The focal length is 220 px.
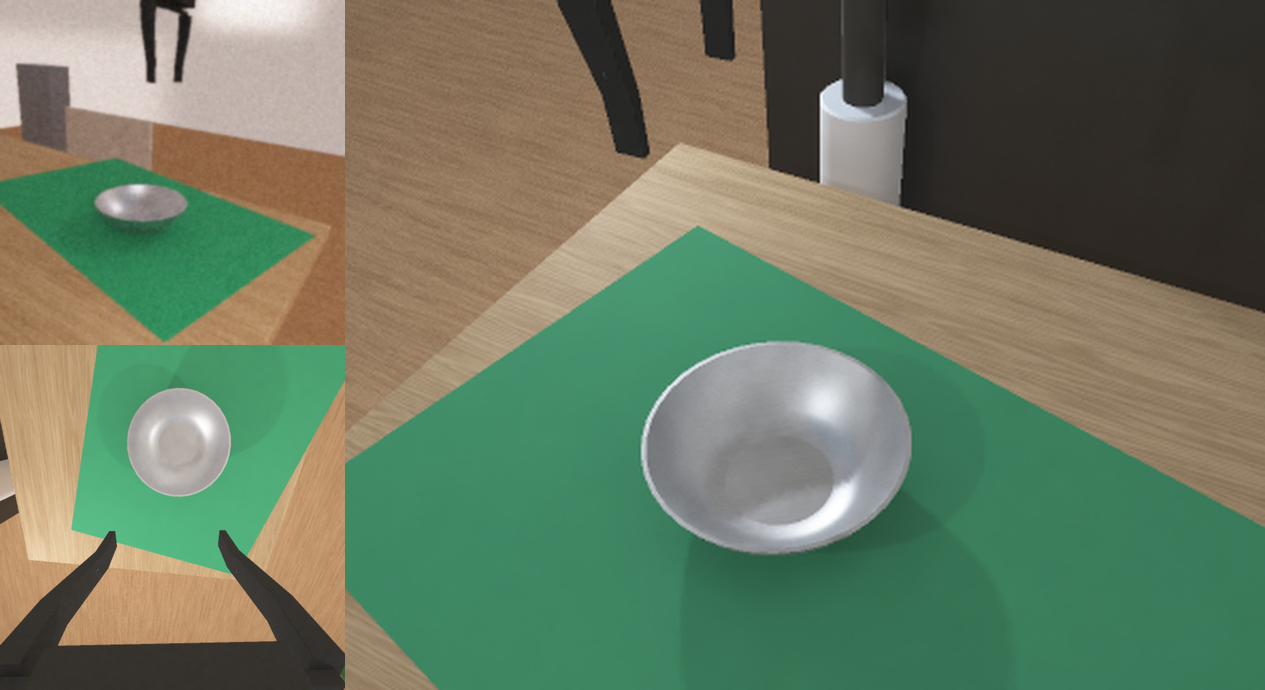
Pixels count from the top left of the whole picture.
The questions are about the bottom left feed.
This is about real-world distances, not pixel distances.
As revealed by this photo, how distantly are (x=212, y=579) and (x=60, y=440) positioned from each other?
4.671 feet

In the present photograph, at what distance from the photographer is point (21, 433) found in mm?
401

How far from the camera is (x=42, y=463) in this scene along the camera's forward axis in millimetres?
423

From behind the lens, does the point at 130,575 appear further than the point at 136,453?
Yes

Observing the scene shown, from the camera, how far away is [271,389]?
1.199 ft

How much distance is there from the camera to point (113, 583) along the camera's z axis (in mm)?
1625

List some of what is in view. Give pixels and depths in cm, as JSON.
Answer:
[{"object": "bowl", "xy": [178, 441], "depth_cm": 39.9}]

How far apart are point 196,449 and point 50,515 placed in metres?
0.335

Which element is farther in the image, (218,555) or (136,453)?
(218,555)

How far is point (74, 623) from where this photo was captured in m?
1.807

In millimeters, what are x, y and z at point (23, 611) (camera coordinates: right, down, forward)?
(-1195, 760, 1763)

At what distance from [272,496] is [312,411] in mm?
160

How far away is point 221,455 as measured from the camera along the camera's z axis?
0.377 metres

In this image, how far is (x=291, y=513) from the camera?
53.92 inches

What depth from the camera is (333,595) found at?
1.643m

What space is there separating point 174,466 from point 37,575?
5.372 ft

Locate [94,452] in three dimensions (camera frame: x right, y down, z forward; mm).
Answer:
(-148, -122, 413)

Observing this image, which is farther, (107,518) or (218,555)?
(218,555)
